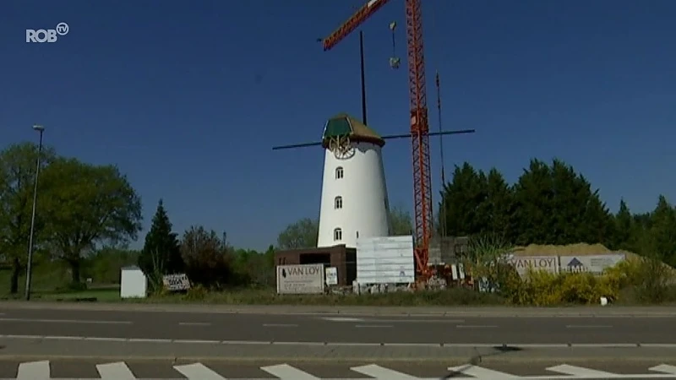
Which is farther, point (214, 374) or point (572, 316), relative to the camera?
point (572, 316)

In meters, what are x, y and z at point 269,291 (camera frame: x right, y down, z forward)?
(-4.24, 6.28, 38.59)

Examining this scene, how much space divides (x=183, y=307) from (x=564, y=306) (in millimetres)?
17092

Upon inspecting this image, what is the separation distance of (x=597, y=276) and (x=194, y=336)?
70.3 feet

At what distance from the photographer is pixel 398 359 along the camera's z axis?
1139cm

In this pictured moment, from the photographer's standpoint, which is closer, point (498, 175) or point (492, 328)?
point (492, 328)

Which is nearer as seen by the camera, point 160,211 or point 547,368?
point 547,368

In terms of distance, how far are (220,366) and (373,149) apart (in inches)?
1866

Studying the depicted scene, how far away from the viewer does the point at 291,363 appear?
1137cm

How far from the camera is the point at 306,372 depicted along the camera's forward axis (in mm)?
10562

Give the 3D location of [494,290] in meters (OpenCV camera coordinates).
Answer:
(7.50, 4.79, 29.95)

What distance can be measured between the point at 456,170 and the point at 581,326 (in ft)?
168

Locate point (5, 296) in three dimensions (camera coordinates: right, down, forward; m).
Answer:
(-21.14, 6.80, 39.81)

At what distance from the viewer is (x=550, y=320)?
21219 mm

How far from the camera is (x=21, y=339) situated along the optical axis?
14.9 metres

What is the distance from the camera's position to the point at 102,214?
2694 inches

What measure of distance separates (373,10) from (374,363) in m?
65.0

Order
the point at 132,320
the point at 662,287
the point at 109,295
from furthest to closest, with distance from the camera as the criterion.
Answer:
the point at 109,295 → the point at 662,287 → the point at 132,320

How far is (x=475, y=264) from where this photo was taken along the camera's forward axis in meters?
31.2

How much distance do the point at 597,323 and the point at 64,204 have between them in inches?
2077

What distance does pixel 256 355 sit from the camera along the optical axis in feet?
38.7

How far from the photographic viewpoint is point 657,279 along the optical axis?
91.9 ft

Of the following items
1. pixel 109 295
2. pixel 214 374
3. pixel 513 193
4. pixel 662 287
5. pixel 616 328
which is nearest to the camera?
pixel 214 374
